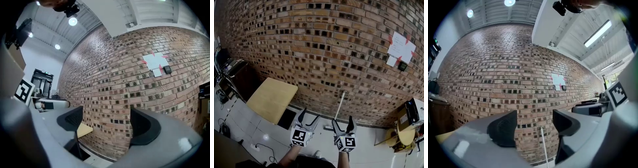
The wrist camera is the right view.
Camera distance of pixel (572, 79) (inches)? About 38 in from the camera.
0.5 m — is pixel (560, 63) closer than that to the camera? No.
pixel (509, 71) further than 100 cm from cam No.
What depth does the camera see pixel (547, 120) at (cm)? Estimated at 57 cm.
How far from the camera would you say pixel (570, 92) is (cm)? Roughly 83 cm.
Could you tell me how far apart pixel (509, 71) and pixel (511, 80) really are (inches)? Straight line: 5 in.
